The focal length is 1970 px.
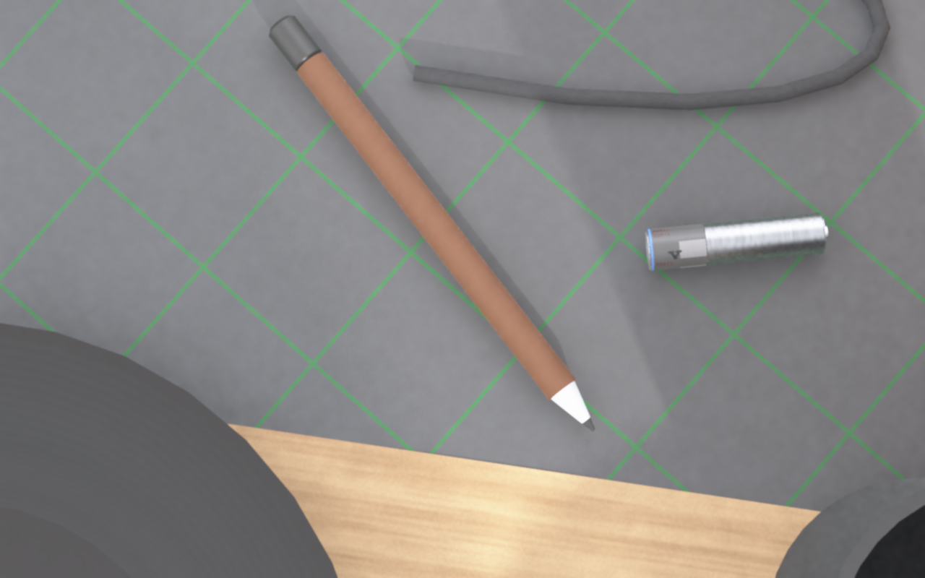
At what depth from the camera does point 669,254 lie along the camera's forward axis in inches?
19.34

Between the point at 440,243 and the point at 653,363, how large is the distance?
2.43 inches

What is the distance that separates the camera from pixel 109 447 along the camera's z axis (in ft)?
1.606

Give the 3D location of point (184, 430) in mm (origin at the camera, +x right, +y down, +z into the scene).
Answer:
(-68, 35, 486)

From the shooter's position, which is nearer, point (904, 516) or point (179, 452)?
point (904, 516)

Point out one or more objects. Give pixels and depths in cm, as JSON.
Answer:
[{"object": "pen", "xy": [429, 217], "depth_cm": 49.6}]

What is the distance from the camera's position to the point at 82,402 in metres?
0.489

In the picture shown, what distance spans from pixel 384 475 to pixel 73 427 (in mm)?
78

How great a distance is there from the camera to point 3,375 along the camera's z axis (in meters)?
0.491

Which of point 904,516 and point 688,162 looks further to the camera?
point 688,162

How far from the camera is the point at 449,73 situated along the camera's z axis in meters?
0.505

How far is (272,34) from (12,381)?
4.31 inches

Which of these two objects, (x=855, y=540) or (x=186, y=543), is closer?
(x=855, y=540)

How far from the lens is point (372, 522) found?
49.7cm

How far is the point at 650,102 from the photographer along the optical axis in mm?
502

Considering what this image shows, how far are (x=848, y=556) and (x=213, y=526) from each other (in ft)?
0.543

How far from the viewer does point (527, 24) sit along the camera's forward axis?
0.510 metres

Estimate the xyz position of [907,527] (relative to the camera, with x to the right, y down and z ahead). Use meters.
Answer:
(0.110, 0.059, 0.487)
